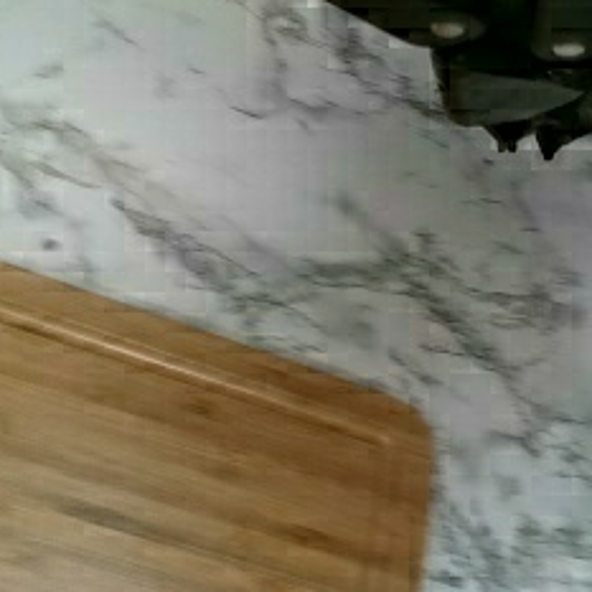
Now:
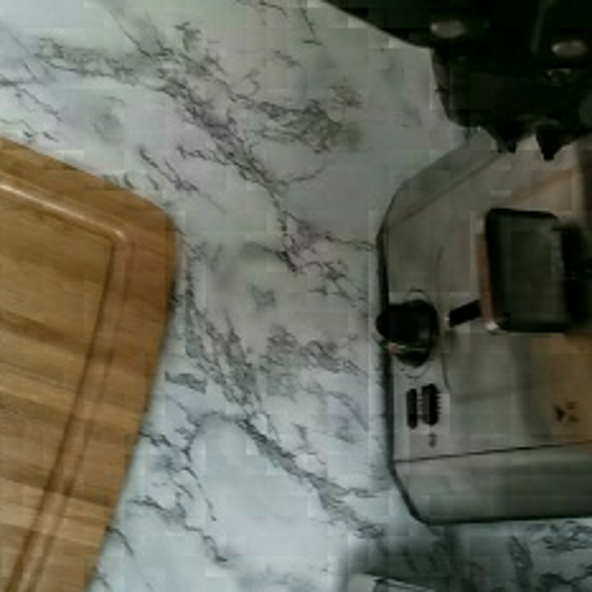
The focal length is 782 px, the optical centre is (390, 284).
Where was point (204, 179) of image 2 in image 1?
[447, 372]
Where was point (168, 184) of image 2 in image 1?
[417, 381]
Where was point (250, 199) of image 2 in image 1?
[488, 387]
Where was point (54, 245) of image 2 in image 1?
[331, 455]
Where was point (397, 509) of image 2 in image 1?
out of view
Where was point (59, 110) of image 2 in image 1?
[322, 323]
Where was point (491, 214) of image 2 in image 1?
out of view
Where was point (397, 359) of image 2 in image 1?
out of view
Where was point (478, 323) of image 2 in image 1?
out of view
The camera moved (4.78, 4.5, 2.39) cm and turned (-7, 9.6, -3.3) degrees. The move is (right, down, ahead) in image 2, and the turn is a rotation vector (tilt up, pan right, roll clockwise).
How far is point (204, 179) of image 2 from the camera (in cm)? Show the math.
In image 1: (447, 372)
Lens distortion: small
With the camera's turn undone = (447, 372) rotated by (7, -9.6, 3.3) degrees = (313, 275)
Parallax in x = 313 - 204 = 109 px
Pixels from centre = 313 - 390 = -77 px
Depth = (focal length × move right - pixels from centre × move ahead) / parallax = (782 × 4.78 - (-77) × 2.39) / 109 = (3737.96 - (-184.03)) / 109 = 3921.99 / 109 = 36.0 cm
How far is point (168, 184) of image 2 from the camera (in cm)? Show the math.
In image 1: (417, 381)
Lens distortion: small
With the camera's turn undone = (417, 381) rotated by (7, -9.6, 3.3) degrees = (283, 283)
Parallax in x = 283 - 168 = 115 px
Pixels from centre = 283 - 390 = -107 px
Depth = (focal length × move right - pixels from centre × move ahead) / parallax = (782 × 4.78 - (-107) × 2.39) / 115 = (3737.96 - (-255.73)) / 115 = 3993.69 / 115 = 34.7 cm
